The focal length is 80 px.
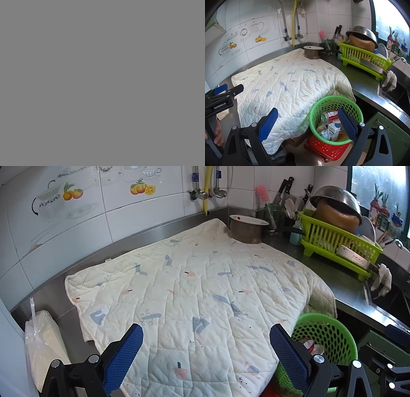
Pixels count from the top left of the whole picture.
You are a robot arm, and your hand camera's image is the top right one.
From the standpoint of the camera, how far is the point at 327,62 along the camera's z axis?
1.948 feet

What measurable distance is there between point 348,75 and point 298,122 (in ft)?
1.317

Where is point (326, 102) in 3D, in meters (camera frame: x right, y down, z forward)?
(0.110, 0.092, 0.433)

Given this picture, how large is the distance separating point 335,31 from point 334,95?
2.412ft

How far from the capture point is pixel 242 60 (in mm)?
436

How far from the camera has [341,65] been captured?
563mm

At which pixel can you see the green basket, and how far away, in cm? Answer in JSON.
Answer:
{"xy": [334, 102], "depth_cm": 43.4}

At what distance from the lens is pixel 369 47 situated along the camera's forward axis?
347mm

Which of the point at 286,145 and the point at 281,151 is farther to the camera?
the point at 286,145

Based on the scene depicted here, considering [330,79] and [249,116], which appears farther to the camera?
[330,79]

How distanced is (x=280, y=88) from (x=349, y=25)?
2.808ft

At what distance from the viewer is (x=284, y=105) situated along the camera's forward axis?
31.3 cm

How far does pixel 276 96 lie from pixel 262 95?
0.270 feet

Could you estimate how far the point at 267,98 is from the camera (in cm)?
34.6

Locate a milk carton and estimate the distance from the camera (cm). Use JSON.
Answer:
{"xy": [333, 131], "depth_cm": 35.1}

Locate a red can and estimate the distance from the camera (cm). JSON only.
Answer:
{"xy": [331, 114], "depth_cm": 39.7}

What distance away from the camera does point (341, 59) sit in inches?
20.99

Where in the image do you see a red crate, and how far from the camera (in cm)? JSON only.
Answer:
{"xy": [324, 146], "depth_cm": 40.7}

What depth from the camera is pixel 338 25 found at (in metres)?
0.614

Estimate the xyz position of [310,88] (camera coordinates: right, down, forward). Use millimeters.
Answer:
(15, 10, 374)

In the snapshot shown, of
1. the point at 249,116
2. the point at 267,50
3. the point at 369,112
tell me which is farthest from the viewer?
the point at 267,50
